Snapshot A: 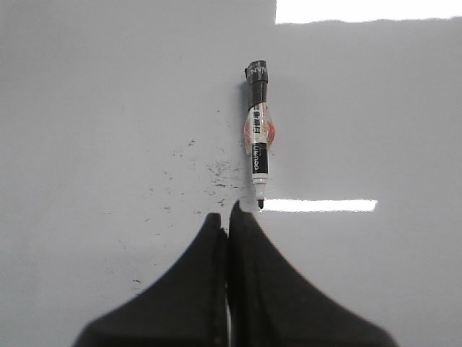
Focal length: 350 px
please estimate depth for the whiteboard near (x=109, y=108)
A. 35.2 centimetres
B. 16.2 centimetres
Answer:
A.
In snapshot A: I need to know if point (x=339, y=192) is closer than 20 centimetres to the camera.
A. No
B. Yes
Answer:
A.
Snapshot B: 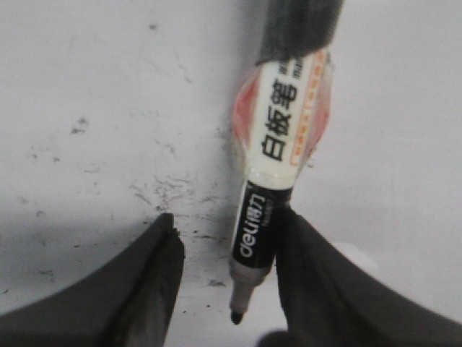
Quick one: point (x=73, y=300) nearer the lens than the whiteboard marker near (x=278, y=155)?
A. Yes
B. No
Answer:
A.
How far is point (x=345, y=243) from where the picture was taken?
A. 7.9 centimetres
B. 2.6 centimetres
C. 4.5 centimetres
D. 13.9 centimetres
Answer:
D.
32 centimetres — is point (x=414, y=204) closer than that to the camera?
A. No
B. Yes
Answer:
B.
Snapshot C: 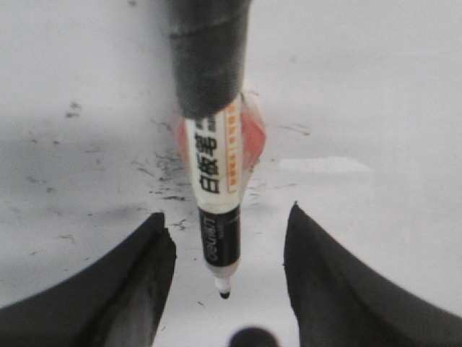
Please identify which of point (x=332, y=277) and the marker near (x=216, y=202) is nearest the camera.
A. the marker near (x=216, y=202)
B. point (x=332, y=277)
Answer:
B.
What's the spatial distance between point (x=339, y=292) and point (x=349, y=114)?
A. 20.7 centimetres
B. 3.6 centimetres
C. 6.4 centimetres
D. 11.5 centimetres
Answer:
C.
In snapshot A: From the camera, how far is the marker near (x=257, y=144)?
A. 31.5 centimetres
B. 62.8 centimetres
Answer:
A.
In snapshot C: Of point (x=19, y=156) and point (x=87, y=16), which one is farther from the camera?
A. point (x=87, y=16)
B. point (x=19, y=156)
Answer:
B.
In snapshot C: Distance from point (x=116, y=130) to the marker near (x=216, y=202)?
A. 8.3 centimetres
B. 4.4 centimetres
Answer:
B.
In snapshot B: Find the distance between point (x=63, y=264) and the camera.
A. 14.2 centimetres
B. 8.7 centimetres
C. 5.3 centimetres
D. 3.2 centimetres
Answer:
A.
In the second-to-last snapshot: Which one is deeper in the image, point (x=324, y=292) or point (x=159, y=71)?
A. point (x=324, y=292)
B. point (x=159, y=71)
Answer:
B.
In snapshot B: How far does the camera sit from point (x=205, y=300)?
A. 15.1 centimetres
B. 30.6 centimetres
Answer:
A.
